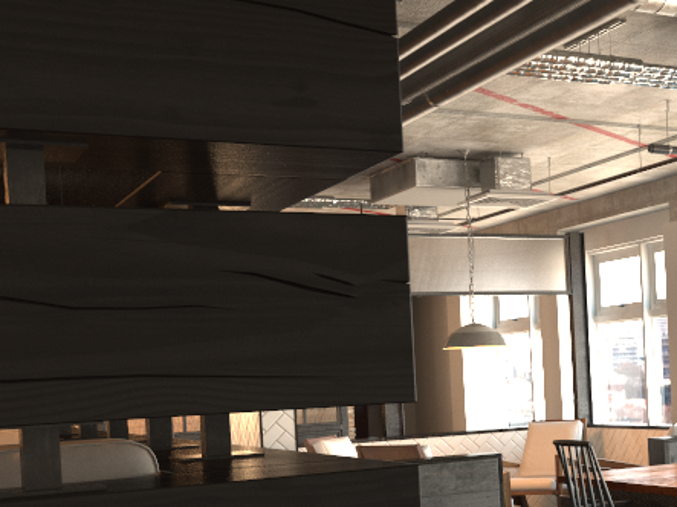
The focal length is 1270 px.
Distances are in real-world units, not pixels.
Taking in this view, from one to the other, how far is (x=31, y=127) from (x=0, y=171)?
3023 mm

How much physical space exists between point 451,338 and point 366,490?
8197mm

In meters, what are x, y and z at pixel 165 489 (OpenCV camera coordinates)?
(-0.23, 0.33, 1.94)

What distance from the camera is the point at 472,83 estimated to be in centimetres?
627

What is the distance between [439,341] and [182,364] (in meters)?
16.4

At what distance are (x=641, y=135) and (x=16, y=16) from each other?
321 inches

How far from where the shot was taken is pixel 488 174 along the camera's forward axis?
10527 millimetres

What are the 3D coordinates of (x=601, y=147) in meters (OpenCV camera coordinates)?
(1.99, -0.88, 10.20)

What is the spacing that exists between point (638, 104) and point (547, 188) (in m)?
3.95

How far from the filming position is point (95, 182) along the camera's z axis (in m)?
2.95

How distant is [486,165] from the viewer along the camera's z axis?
10556 millimetres

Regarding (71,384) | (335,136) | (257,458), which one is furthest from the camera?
(257,458)

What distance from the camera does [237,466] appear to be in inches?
91.3

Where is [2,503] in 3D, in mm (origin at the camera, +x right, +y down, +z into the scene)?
(-408, 329, 1884)

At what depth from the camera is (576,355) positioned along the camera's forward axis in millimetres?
13097

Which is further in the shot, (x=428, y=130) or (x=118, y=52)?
(x=428, y=130)

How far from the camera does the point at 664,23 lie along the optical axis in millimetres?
6559

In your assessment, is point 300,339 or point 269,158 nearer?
point 300,339

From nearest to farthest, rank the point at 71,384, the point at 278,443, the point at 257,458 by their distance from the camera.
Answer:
the point at 71,384 → the point at 257,458 → the point at 278,443

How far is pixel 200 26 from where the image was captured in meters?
2.02

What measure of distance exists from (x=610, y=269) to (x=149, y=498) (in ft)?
40.4

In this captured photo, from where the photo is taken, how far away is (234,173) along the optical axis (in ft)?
7.54

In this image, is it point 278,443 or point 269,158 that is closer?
point 269,158
